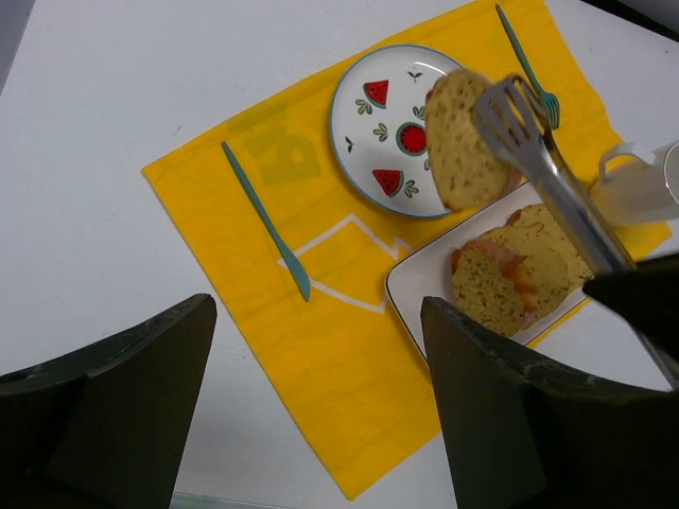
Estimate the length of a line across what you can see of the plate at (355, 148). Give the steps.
Actual size: about 20.0 cm
Opposite edges: (390, 211), (396, 44)
Size in pixels = sqrt((396 - 390)^2 + (211 - 44)^2) = 167 px
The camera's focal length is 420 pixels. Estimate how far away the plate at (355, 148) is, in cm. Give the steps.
Depth = focal length * actual size / size in pixels = 420 * 20.0 / 167 = 50.3 cm
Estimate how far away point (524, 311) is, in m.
0.42
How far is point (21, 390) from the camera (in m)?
0.06
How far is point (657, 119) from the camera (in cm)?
57.9
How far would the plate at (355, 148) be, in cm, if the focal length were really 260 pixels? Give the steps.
Depth = focal length * actual size / size in pixels = 260 * 20.0 / 167 = 31.1 cm
